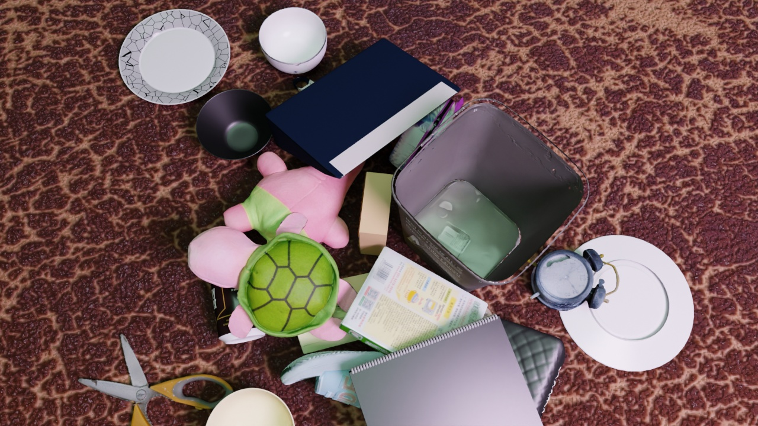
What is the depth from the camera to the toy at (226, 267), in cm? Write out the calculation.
Edge pixels: (203, 280), (345, 281)
True size across the line of sight ≈ 19.2 cm
Size in the image = √((345 - 203)² + (281 - 280)²) = 142 px
Focal length ≈ 540 px
Depth = focal length × true size / size in the image = 540 × 19.2 / 142 = 73.0 cm
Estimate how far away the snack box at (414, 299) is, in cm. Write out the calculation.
Edge pixels: (377, 257), (483, 316)
True size across the line of sight ≈ 16.6 cm
Size in the image = √((483 - 377)² + (316 - 257)²) = 121 px
Depth = focal length × true size / size in the image = 540 × 16.6 / 121 = 74.1 cm
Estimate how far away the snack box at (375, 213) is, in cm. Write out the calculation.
Edge pixels: (379, 173), (370, 254)
True size across the line of sight ≈ 12.2 cm
Size in the image = √((379 - 370)² + (254 - 173)²) = 81 px
Depth = focal length × true size / size in the image = 540 × 12.2 / 81 = 81.3 cm
